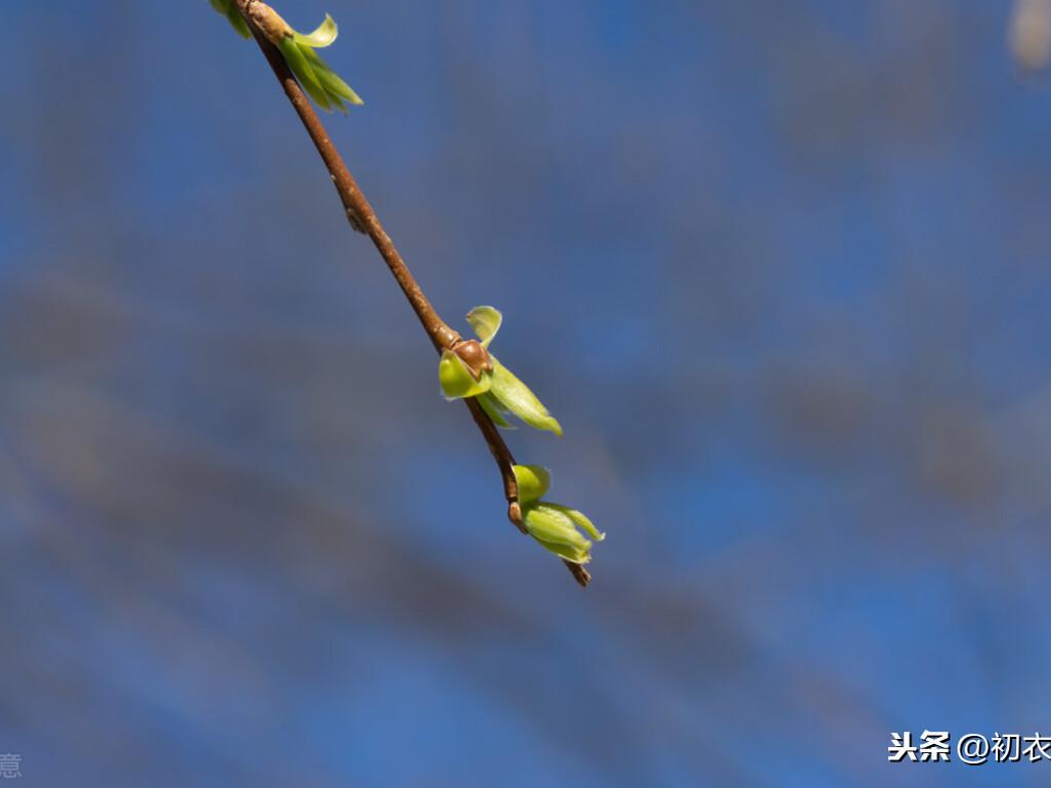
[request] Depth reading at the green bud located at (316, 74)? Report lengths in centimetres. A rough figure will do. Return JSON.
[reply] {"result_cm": 21}
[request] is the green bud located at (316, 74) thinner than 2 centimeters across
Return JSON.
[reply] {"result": true}
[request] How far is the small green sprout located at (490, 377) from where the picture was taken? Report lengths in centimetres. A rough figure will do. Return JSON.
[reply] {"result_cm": 21}
